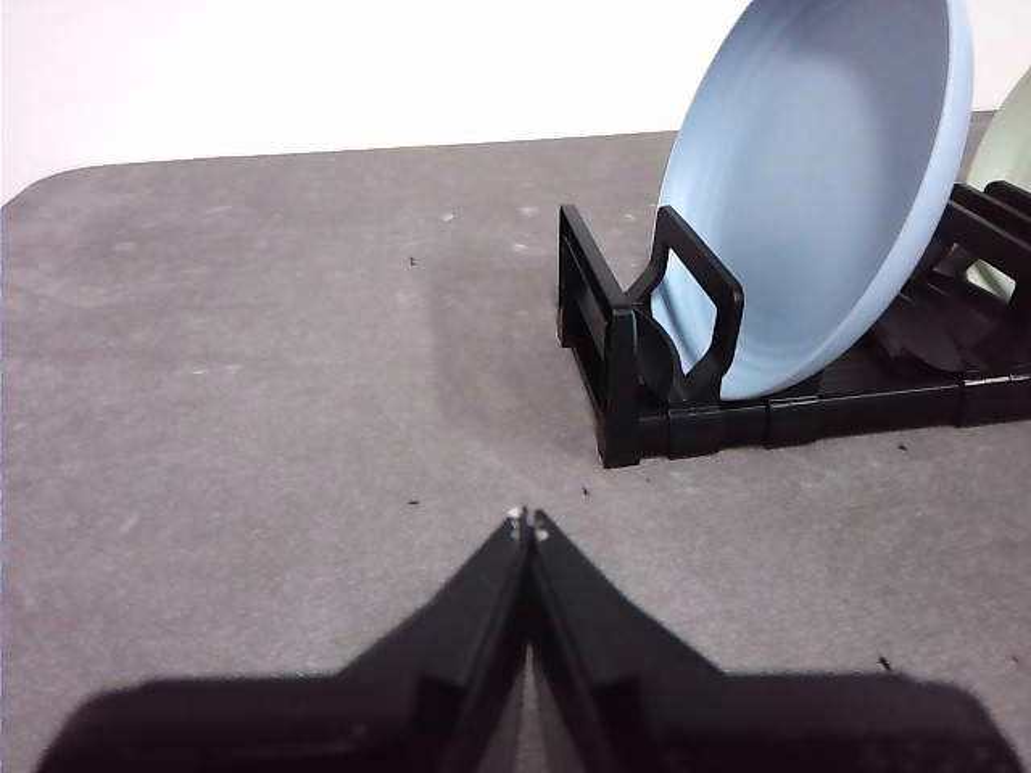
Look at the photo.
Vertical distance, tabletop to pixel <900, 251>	10.7 cm
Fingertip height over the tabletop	11.2 cm
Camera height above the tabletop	20.9 cm
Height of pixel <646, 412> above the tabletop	1.8 cm
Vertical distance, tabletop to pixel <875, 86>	14.0 cm
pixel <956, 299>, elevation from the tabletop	2.5 cm
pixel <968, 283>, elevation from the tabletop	2.8 cm
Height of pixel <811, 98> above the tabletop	12.7 cm
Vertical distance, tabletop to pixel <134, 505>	0.0 cm
